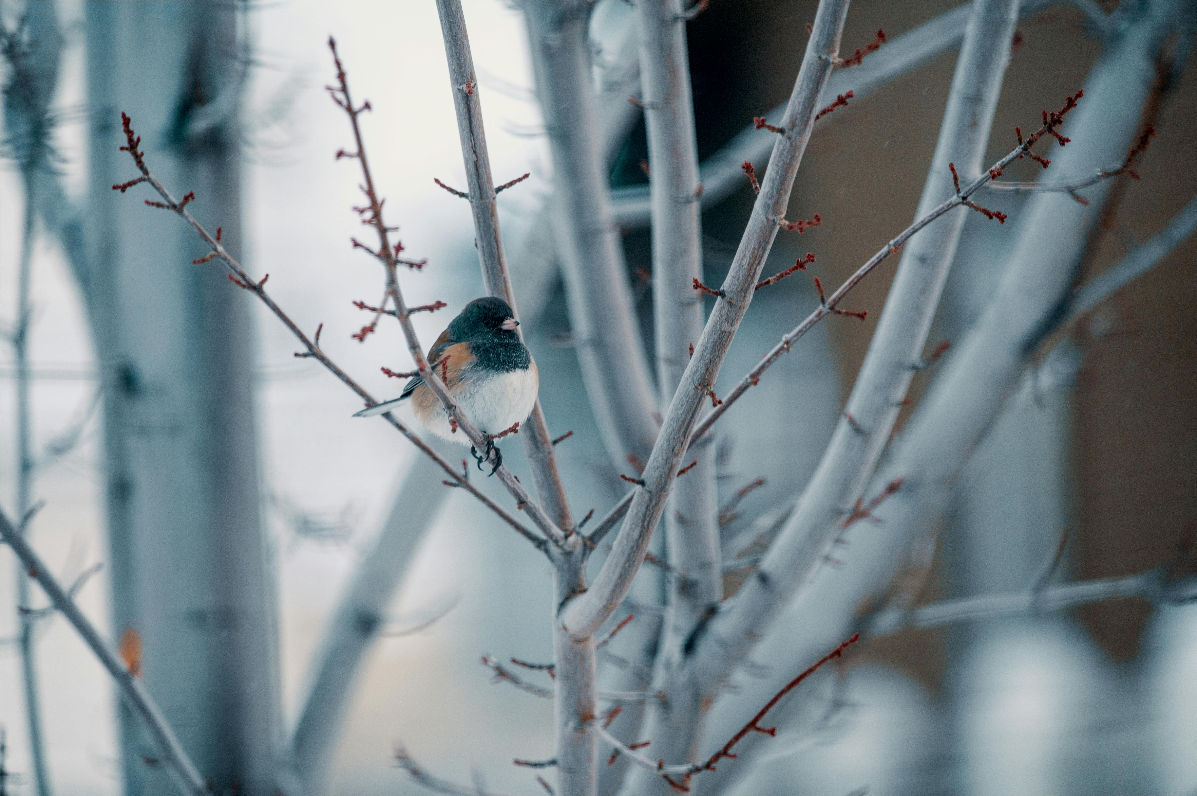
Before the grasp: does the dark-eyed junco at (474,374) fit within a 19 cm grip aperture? yes
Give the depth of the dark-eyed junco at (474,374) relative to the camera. about 52.8 cm
